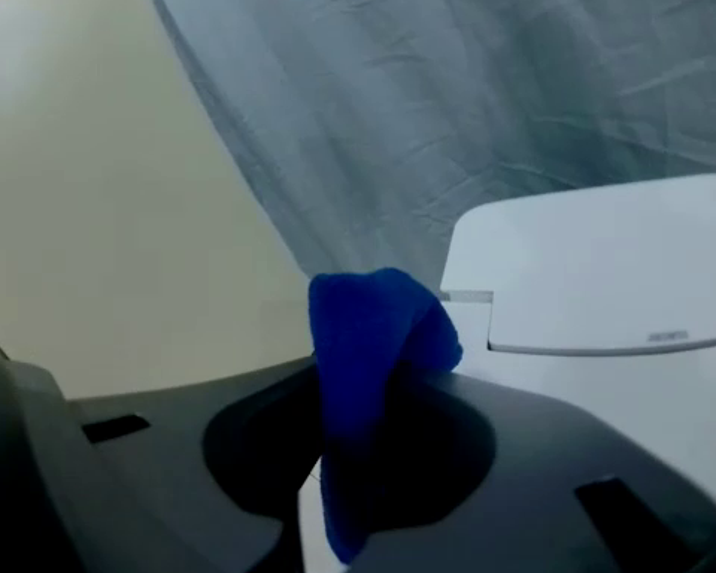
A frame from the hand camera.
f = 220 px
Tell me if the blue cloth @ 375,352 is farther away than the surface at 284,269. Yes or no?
No
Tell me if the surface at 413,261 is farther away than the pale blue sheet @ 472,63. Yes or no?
Yes
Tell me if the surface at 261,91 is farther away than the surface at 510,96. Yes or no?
Yes
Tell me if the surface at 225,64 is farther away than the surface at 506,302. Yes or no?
Yes
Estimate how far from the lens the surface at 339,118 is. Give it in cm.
About 35.9 cm from the camera.
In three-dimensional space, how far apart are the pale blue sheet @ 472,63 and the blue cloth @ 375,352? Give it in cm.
I'd say 36.6 cm.
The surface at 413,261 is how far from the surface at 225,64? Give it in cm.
About 71.7 cm, straight-line.
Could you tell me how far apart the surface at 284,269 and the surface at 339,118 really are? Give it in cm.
Approximately 56.5 cm.
